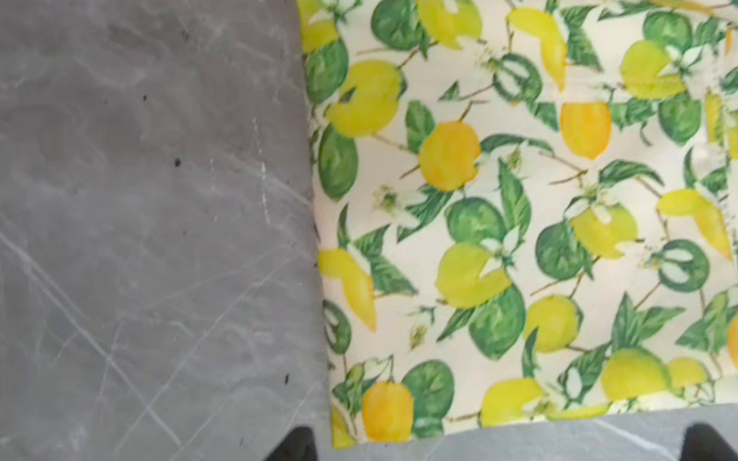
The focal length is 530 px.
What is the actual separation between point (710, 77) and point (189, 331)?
0.229 m

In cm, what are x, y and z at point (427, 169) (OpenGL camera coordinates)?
(2.2, 2.1, -19.4)

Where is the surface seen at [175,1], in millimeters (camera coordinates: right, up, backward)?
(-77, 90, -240)

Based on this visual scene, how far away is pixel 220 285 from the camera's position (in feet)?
0.796

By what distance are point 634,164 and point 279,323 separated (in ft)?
0.503

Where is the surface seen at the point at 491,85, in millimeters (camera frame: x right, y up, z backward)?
(45, 50, -189)

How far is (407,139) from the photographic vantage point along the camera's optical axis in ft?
0.630

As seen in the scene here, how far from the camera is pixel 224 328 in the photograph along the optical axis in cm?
24.3

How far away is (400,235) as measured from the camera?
0.197m

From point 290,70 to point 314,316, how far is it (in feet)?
0.312

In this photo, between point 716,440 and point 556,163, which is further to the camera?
point 556,163

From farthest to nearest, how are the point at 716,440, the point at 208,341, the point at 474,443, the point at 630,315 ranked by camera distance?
the point at 208,341 → the point at 474,443 → the point at 630,315 → the point at 716,440

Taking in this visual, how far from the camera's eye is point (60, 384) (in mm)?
258

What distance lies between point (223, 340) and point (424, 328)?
0.087 m

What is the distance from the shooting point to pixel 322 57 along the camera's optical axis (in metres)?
0.194

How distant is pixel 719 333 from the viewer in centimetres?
17.4

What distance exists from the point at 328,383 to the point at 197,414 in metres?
0.051

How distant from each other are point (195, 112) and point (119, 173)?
37 millimetres

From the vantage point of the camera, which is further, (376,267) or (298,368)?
(298,368)

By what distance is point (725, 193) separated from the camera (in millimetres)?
181

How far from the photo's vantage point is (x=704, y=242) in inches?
7.11

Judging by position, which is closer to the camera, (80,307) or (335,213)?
(335,213)

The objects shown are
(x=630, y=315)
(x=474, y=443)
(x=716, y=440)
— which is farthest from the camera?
(x=474, y=443)
